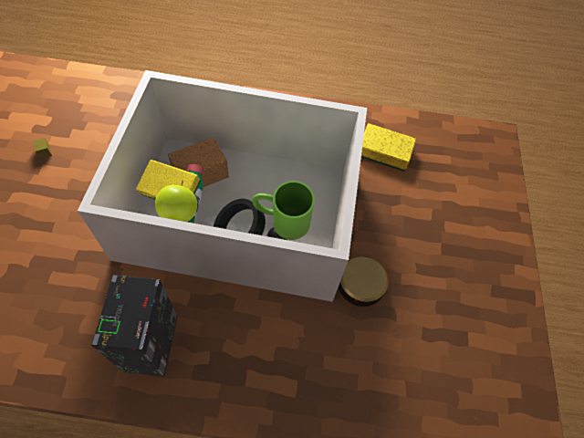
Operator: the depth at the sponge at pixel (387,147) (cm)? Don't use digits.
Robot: Ninety-four centimetres
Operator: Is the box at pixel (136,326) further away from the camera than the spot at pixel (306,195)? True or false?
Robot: False
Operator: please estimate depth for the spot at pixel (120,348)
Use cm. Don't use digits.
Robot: Fifty-nine centimetres
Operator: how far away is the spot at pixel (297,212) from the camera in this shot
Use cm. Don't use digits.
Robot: Eighty-one centimetres
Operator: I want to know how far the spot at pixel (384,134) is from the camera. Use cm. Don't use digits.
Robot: Ninety-six centimetres
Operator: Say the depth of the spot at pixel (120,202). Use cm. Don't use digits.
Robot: Seventy-nine centimetres
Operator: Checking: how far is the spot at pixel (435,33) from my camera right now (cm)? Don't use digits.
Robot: Two hundred forty-three centimetres
